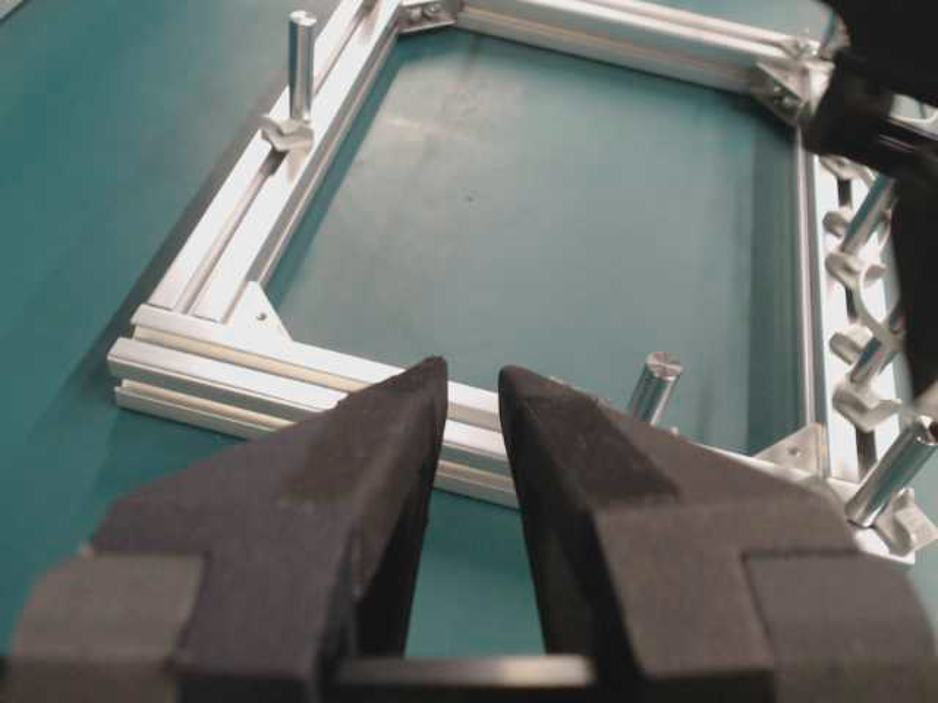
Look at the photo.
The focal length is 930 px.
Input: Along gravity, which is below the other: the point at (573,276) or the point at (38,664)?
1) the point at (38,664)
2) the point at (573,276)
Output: 2)
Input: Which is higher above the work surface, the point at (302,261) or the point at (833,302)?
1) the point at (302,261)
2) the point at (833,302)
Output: 2)
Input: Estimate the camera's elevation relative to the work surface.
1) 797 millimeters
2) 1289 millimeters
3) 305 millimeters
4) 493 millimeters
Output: 3)
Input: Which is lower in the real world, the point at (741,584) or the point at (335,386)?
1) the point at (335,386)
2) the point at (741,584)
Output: 1)
